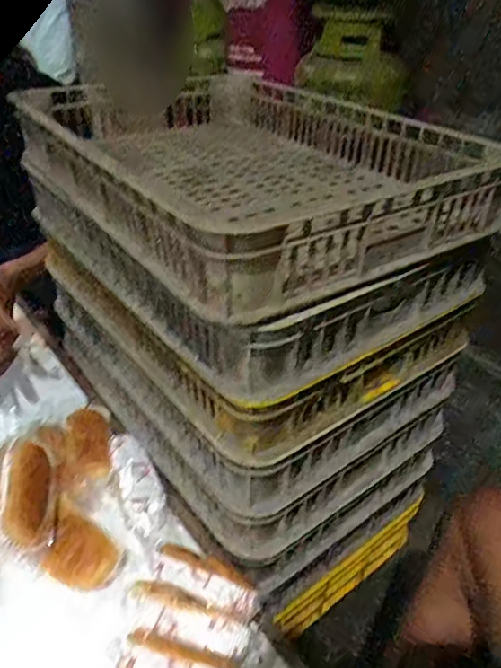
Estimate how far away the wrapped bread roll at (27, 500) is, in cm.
67.8
